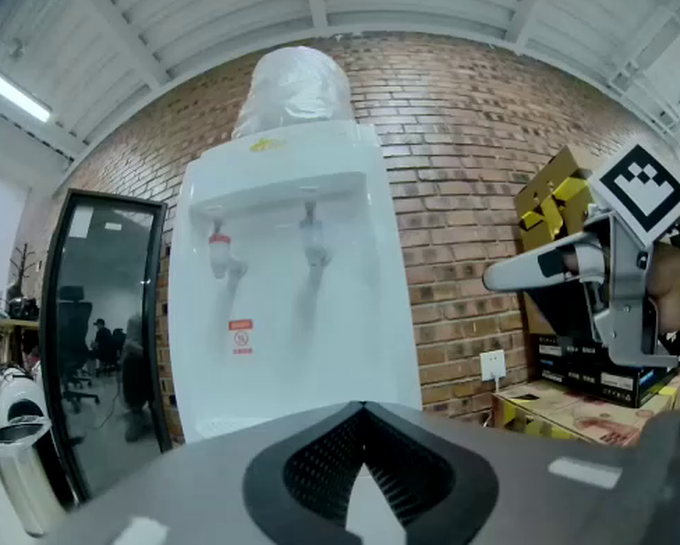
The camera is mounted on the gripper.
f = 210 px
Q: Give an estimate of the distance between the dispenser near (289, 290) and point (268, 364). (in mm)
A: 92 millimeters
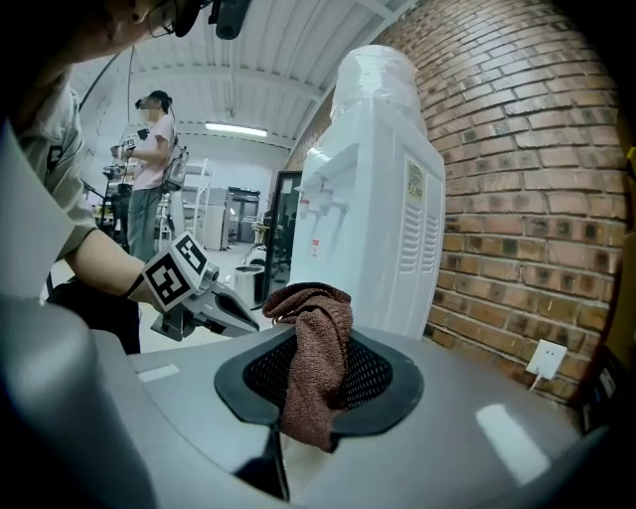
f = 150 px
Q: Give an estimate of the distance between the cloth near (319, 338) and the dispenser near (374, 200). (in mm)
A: 174 millimeters
